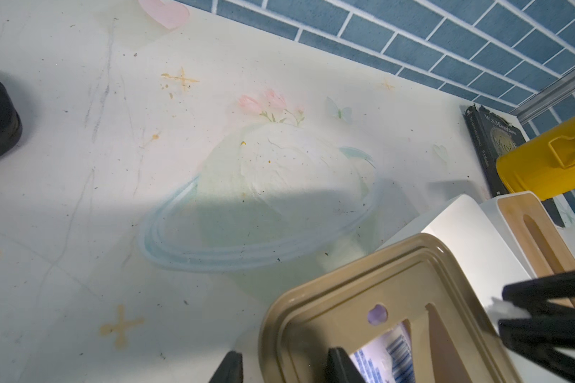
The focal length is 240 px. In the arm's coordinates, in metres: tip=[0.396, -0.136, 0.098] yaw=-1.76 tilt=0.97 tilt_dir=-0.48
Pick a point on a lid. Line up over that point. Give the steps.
Lid: pixel (410, 278)
Where the gripper would land: (285, 353)
Offset right in the picture ≈ 0.059 m
Offset up in the picture ≈ 0.030 m
Picture right, in the arm's axes = (cos(yaw), sin(yaw)) = (cos(-1.76), sin(-1.76)) = (-0.188, -0.982)
Picture up, in the arm's axes = (-sin(yaw), cos(yaw)) = (0.982, -0.188)
Move = offset right × picture right + offset up × picture up = 0.059 × (-0.188, -0.982) + 0.030 × (0.982, -0.188) = (0.018, -0.064) m
Target = tip + move = (0.396, -0.136) + (0.018, -0.064) = (0.414, -0.200) m
Length of the move = √(0.018² + (-0.064)²) = 0.066 m
Lined up to begin with (within 0.02 m)? 0.066 ≥ 0.02, so no
